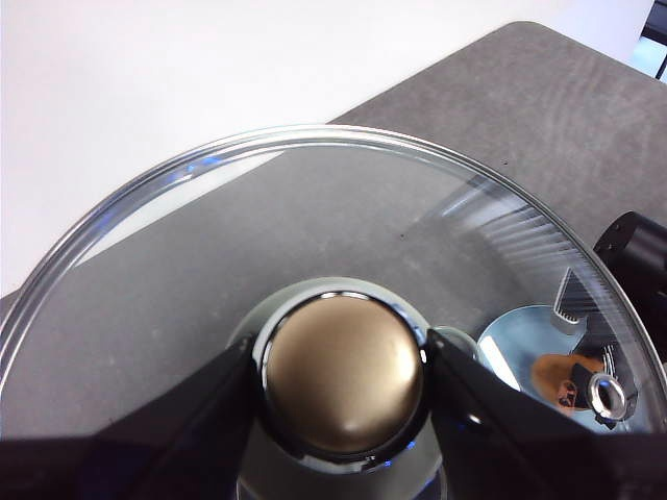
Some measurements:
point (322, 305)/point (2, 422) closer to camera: Point (322, 305)
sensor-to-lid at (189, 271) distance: 28.0in
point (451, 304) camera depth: 24.3in
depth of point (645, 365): 6.9in
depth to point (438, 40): 37.5in
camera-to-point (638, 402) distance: 7.0in
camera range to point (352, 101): 35.9in
